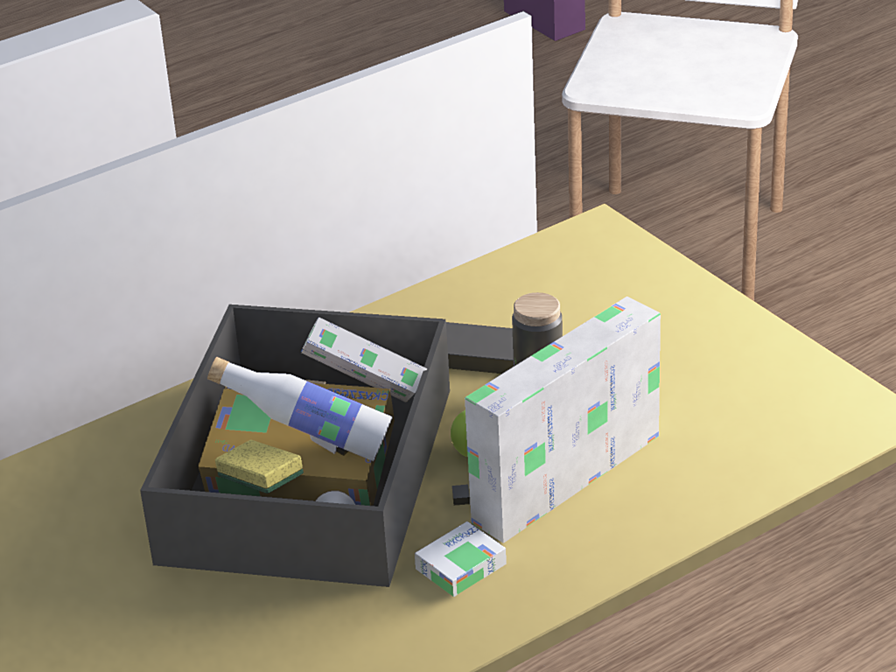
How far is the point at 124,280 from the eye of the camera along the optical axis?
9.883 feet

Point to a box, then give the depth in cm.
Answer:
[460, 558], 253.4 cm

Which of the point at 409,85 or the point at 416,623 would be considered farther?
the point at 409,85

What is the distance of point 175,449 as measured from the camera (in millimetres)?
2625

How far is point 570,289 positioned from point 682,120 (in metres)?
1.344

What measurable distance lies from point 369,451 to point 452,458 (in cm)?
17.9

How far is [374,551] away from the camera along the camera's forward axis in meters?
2.509

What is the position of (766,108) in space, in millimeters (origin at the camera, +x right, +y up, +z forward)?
(651, 466, 4282)

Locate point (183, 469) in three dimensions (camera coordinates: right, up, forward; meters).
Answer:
(-0.337, -0.170, 2.663)

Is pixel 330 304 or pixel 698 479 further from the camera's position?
pixel 330 304

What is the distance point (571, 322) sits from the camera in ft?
9.767

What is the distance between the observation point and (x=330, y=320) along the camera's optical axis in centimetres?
281.6

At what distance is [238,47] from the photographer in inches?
221.08

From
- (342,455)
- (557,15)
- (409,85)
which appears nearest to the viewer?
(342,455)

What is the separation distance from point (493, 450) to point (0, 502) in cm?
66.5

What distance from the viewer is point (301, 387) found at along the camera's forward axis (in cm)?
259.6

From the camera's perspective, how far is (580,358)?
2.567m

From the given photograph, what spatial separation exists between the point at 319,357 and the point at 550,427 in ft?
1.149
